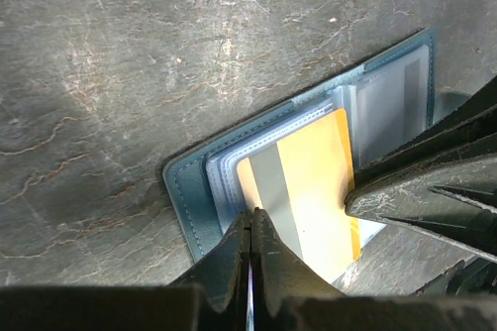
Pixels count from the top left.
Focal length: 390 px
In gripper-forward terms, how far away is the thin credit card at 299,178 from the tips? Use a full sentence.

Moving straight along its axis, the tool tip reaches the level of the thin credit card at 299,178 after 1.9 cm.

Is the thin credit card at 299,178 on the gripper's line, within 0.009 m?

No.

